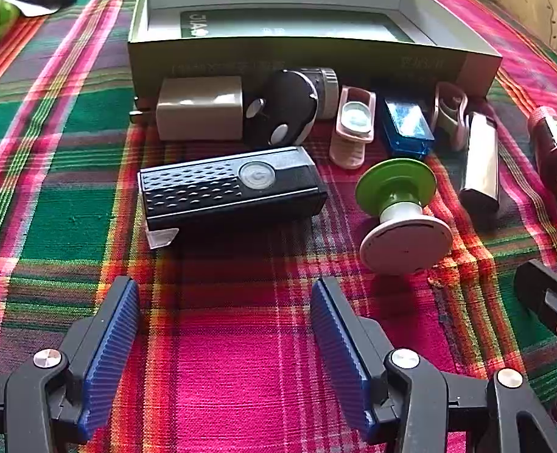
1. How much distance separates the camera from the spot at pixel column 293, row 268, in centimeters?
13.8 cm
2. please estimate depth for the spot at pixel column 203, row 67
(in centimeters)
17.7 cm
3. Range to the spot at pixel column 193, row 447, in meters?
0.096 m
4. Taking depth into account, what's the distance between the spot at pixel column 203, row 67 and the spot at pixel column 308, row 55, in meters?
0.057 m
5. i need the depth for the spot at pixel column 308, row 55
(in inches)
7.3 in
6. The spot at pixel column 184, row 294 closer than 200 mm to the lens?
yes
